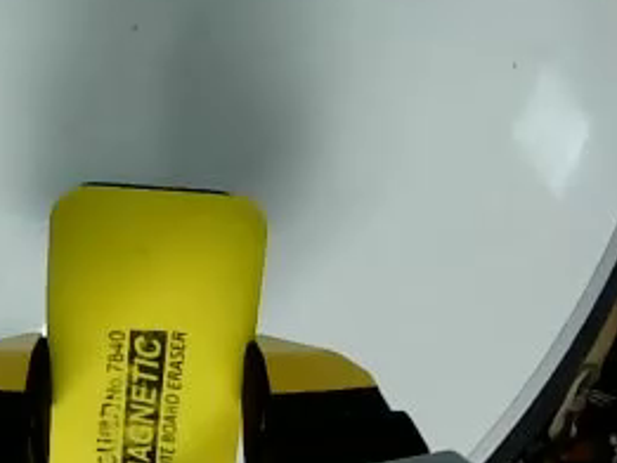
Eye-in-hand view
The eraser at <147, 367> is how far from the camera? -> 0.099 m
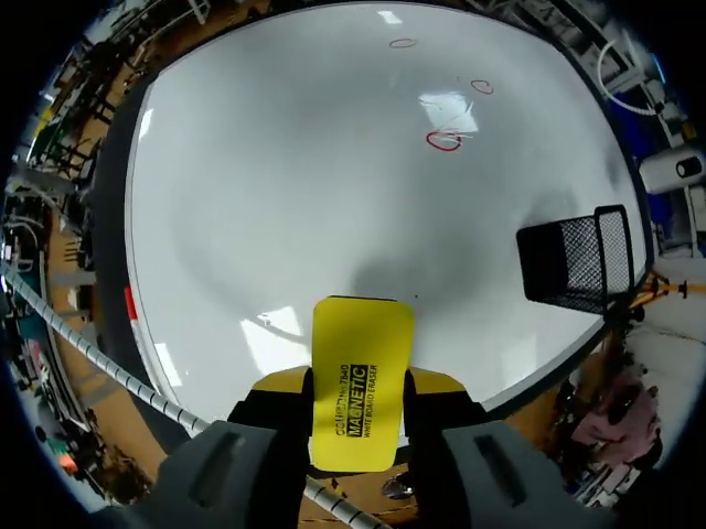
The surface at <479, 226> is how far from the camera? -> 0.181 m
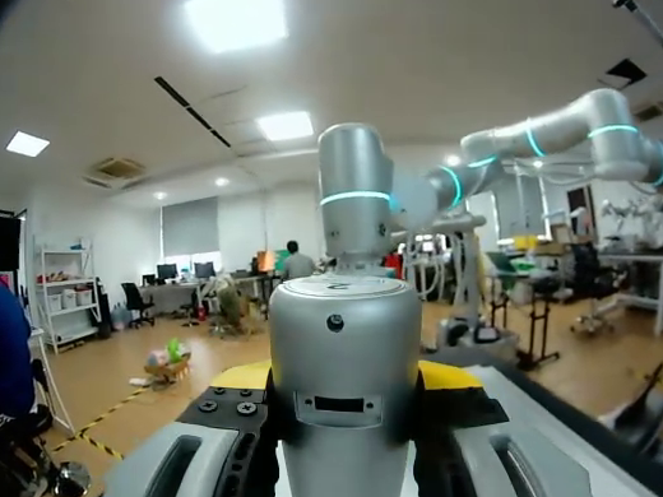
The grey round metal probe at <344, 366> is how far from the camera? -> 0.069 m
